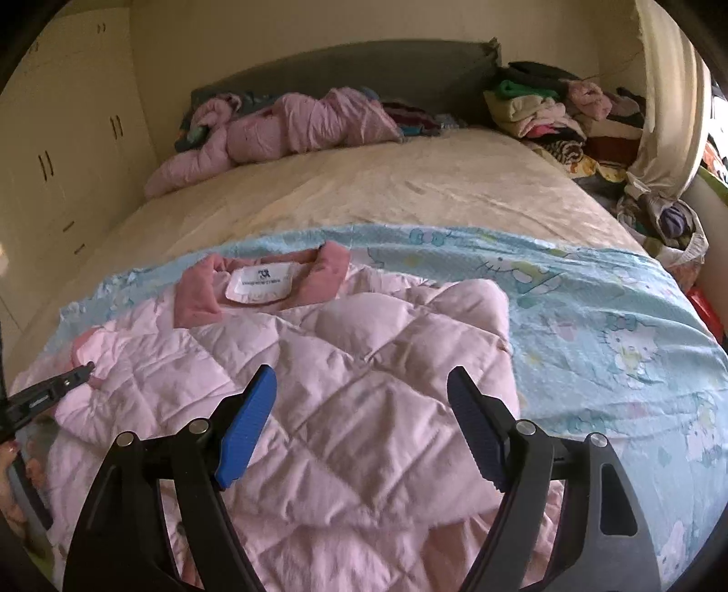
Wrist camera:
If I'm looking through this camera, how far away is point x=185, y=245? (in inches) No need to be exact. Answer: 21 inches.
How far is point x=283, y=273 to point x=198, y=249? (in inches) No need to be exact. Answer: 12 inches.
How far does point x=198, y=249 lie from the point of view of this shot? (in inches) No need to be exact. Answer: 20 inches.
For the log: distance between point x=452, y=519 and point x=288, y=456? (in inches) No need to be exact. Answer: 4 inches.
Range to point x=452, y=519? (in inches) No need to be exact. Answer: 5 inches.
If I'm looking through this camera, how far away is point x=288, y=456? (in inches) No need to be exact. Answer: 6 inches.
